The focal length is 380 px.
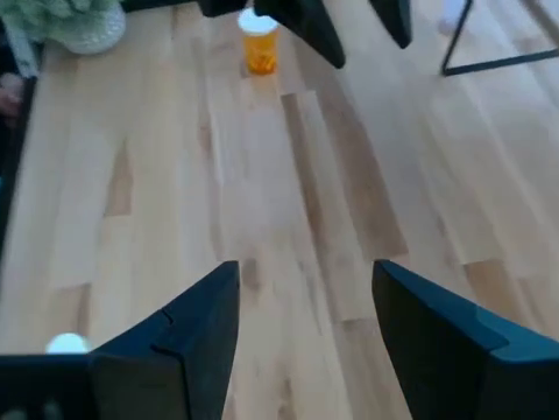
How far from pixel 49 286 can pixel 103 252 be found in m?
0.058

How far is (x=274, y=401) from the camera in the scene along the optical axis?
308mm

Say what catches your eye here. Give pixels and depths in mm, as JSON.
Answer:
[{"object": "orange bottle", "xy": [261, 47], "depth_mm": 451}]

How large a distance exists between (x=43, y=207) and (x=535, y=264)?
50.2cm

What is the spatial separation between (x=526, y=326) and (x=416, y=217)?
13.2 cm

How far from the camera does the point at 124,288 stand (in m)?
0.360

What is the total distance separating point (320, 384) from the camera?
1.024 ft

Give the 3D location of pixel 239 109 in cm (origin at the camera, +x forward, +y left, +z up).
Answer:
(46.0, 4.9, 12.2)

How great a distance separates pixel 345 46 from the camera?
50.1 centimetres

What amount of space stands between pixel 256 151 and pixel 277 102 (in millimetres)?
76

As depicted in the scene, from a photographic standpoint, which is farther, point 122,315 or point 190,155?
point 190,155

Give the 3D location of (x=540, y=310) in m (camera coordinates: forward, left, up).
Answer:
(0.330, -0.229, -0.088)

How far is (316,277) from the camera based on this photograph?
35.5 cm

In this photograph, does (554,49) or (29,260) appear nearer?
(29,260)

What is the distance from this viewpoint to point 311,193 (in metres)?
0.399

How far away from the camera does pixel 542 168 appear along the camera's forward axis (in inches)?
15.62

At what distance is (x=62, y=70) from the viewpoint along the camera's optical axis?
511 millimetres

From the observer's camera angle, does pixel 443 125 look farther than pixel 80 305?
Yes
